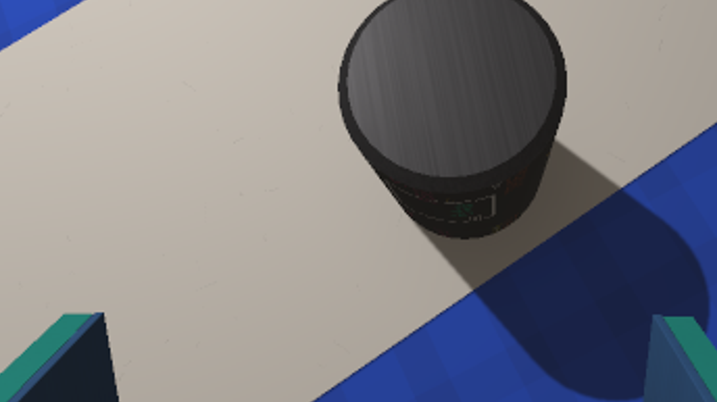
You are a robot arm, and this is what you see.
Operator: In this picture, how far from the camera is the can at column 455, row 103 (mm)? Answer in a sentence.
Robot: The can at column 455, row 103 sits about 195 millimeters away.
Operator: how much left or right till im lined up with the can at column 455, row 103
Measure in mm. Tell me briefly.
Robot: For the can at column 455, row 103: 15 millimeters right.
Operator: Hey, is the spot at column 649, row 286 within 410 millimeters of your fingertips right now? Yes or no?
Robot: Yes.
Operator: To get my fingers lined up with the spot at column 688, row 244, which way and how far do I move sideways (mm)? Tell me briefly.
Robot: From here, 124 millimeters right.
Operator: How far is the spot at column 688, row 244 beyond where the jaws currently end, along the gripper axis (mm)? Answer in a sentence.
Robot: I'd say 169 millimeters.
